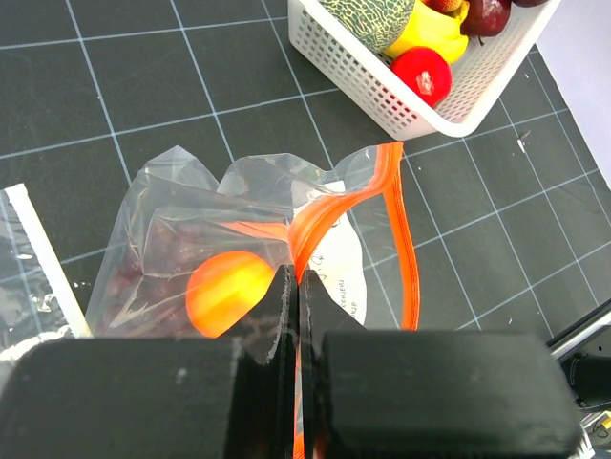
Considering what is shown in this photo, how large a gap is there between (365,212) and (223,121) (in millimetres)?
188

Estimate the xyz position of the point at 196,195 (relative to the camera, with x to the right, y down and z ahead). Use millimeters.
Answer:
(-111, -36, 378)

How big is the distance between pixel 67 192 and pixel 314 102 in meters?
0.281

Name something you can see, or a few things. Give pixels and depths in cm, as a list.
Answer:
- zip-top bag (181, 191): 37.4 cm

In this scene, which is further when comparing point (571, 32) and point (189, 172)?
point (571, 32)

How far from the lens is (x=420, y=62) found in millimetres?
418

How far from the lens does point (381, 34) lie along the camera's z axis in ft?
1.235

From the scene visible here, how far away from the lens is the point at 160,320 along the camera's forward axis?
33.7 cm

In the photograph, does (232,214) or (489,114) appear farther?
(489,114)

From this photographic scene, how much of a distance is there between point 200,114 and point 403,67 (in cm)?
23.2

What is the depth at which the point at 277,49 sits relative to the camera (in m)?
0.451

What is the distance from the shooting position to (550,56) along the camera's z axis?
0.637 m

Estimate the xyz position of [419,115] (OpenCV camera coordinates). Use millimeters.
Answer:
(112, -115, 370)

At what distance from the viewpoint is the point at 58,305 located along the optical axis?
31.7 cm

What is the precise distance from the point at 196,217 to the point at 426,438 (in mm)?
358

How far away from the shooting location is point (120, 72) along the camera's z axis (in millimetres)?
383

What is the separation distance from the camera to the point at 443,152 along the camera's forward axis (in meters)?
0.498

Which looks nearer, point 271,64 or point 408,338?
point 408,338
